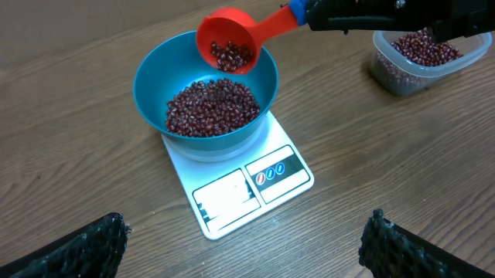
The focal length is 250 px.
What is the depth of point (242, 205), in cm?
30.3
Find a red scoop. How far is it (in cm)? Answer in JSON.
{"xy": [229, 25], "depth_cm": 23.2}
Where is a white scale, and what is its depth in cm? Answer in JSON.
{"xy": [243, 178], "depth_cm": 31.6}
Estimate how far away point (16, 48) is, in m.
0.438
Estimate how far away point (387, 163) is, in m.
0.346
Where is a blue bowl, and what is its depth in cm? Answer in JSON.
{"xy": [174, 66], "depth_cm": 34.4}
